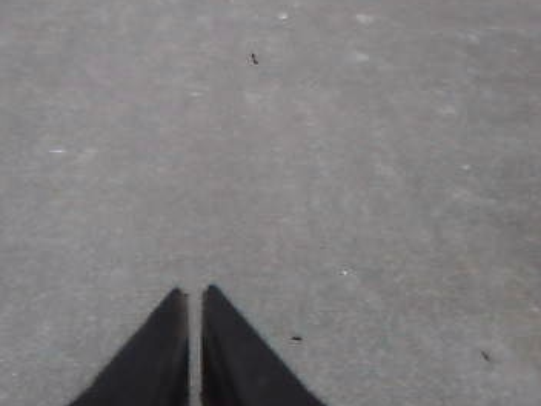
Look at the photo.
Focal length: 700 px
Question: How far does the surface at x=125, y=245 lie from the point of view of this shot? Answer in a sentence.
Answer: The depth is 307 mm.

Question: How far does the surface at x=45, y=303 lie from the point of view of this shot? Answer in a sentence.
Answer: The depth is 275 mm.

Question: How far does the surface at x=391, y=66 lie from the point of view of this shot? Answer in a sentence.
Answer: The depth is 483 mm.

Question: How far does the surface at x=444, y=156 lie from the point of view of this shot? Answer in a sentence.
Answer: The depth is 400 mm.

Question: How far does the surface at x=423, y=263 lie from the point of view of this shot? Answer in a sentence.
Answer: The depth is 325 mm.

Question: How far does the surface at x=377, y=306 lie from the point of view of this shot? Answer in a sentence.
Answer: The depth is 299 mm.

